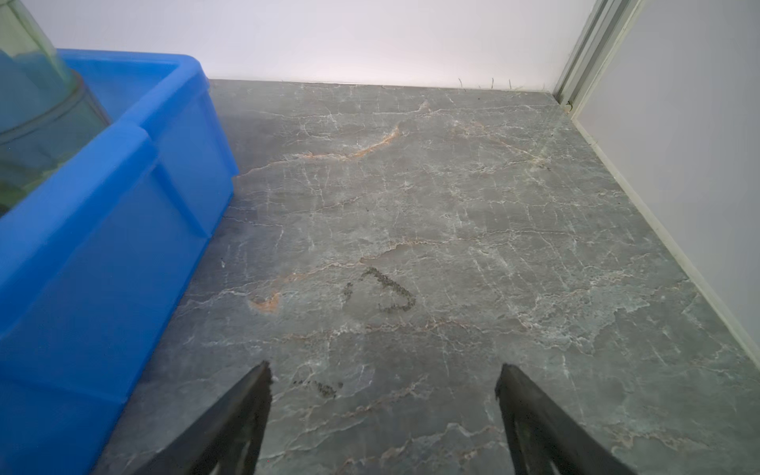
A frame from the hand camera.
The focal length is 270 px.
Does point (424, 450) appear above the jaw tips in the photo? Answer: no
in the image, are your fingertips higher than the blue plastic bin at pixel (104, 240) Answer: no
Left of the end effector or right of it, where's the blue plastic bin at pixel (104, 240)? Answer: left
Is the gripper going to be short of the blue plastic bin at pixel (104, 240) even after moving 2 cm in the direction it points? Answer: yes
